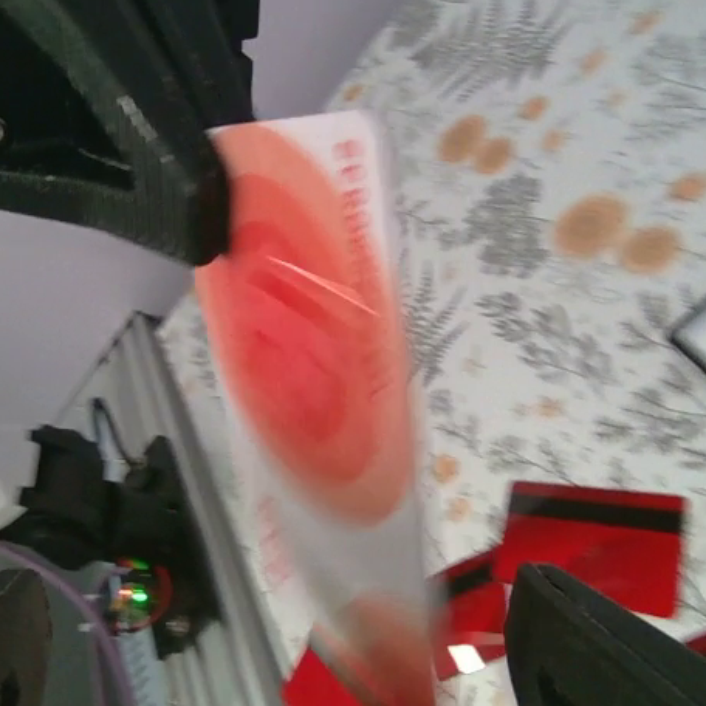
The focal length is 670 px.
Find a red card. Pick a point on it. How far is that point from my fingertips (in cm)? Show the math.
Where the fingertips would meet: at (285, 601), depth: about 9.5 cm
Red card: at (604, 533), depth: about 31.2 cm
Forward = object depth - fingertip depth = 31.2 - 9.5 = 21.7 cm
Right of the fingertips: about 15.5 cm
Down from the fingertips: about 4.6 cm
Total distance = sqrt(forward^2 + right^2 + down^2) = sqrt(21.7^2 + 15.5^2 + 4.6^2) = 27.1 cm
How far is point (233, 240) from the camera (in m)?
0.089
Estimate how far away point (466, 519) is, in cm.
36.9
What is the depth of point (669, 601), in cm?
28.2
